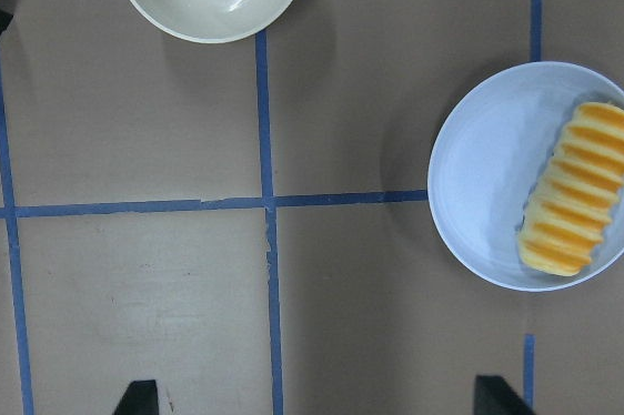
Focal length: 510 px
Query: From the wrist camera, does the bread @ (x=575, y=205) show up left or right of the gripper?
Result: right
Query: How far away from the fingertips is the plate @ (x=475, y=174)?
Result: around 362mm
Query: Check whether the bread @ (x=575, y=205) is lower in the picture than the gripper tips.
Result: no
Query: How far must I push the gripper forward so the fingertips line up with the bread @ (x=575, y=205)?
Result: around 277mm
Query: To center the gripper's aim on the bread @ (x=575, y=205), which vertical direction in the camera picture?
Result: up
